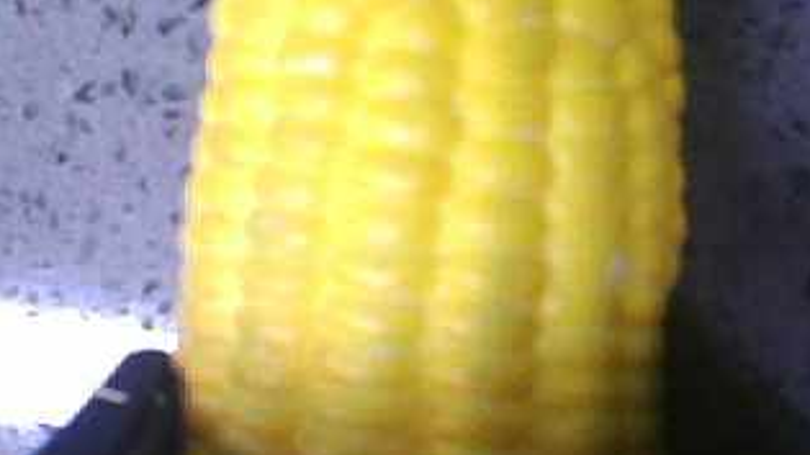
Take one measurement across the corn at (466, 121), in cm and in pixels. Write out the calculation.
Physical size ≈ 4.1 cm
Edges: (201, 119), (679, 123)
Apparent size = √((679 - 201)² + (123 - 119)²) = 478 px
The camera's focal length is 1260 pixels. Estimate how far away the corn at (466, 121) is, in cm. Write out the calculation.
Distance = focal length × physical size / apparent size = 1260 × 4.1 / 478 = 10.8 cm
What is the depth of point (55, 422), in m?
0.150
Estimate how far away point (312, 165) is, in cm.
10.1
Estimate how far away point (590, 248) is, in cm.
9.9
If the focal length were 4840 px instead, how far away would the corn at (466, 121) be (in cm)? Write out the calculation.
Distance = focal length × physical size / apparent size = 4840 × 4.1 / 478 = 41.5 cm
